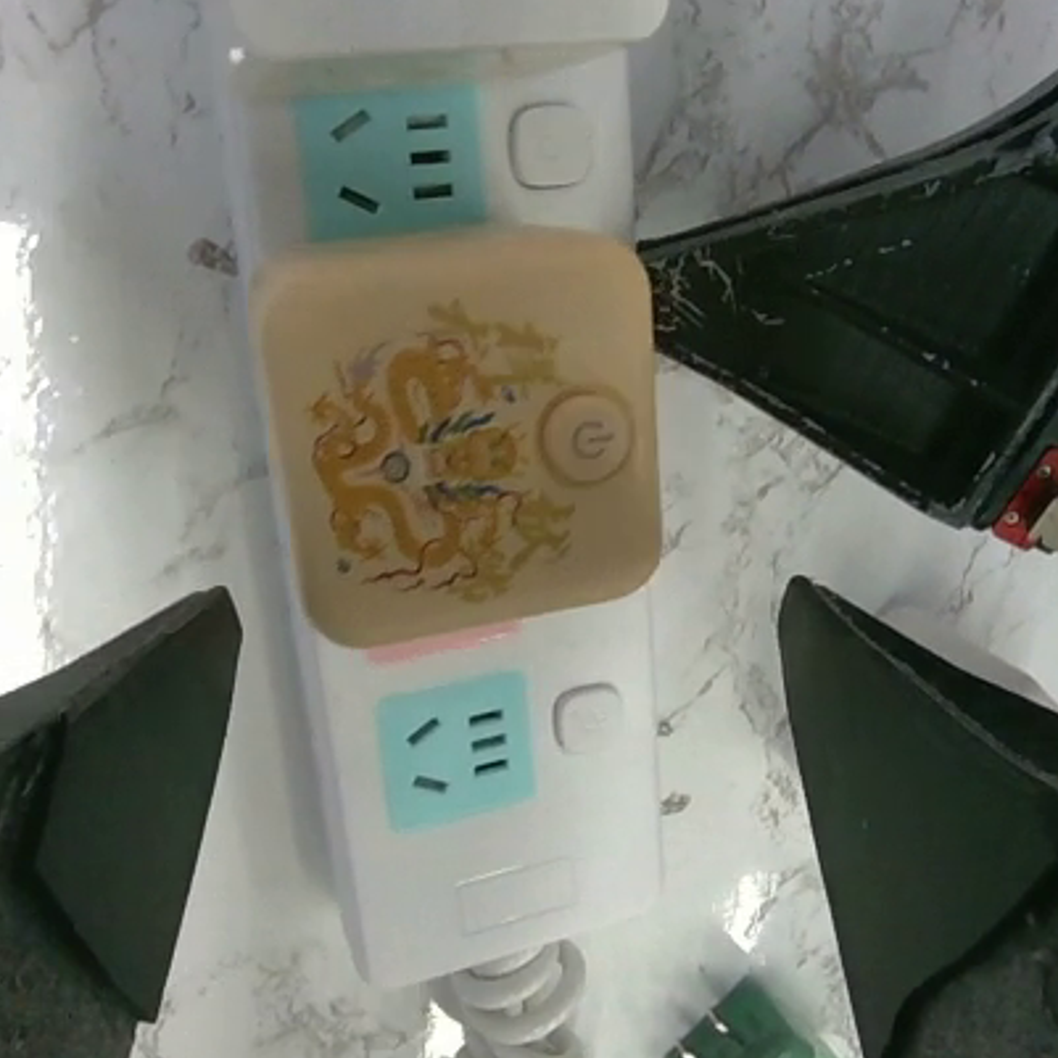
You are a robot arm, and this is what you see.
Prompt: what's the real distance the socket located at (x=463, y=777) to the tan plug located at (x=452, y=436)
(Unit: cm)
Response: 11.4 centimetres

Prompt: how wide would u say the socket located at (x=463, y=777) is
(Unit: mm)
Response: 34 millimetres

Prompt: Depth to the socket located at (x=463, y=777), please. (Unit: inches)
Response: 9.1 inches

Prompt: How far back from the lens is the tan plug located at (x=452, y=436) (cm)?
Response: 14.4 centimetres

